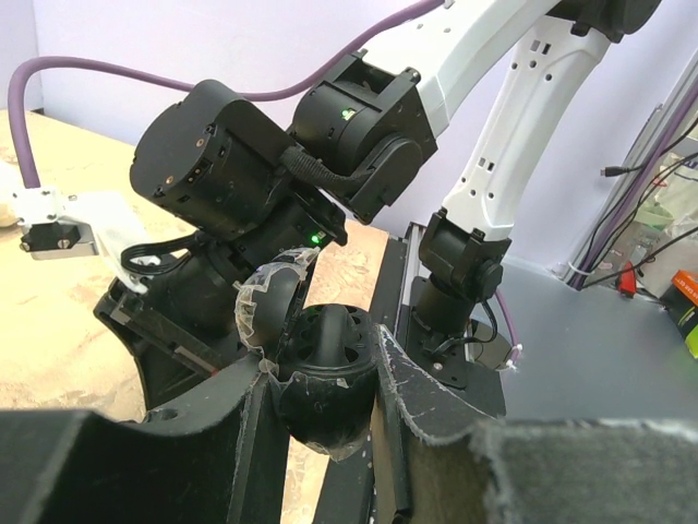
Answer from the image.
Q1. farther from camera: the surface at (443, 306) or the surface at (650, 137)?
A1. The surface at (650, 137).

Q2. I'd like the distance from the camera to the surface at (498, 69).
A2. 637 millimetres.

Q3. How far does the camera sit from the surface at (495, 325)?
A3. 553 millimetres.

Q4. Q: distance between the surface at (650, 137) and the surface at (108, 151)?
A4. 851 millimetres.

Q5. closest to cam between the surface at (20, 137) and the surface at (108, 151)?
A5. The surface at (20, 137).

Q6. Check: the surface at (187, 301) nearer than 100 millimetres to camera? Yes or no?
A6. No.

